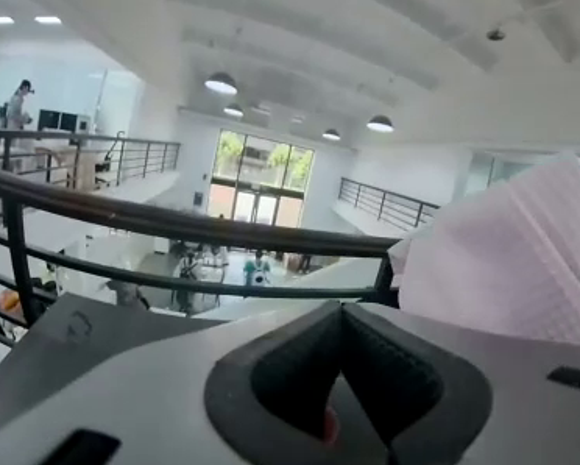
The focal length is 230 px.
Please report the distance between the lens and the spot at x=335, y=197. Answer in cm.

About 700.4 cm

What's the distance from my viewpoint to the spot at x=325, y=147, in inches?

About 258.9 in

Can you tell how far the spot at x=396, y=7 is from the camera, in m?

About 1.977 m

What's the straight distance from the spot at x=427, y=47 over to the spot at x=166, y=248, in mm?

About 7821 mm

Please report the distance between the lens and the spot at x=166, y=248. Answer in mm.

About 6640 mm

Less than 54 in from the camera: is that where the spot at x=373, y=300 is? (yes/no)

Yes

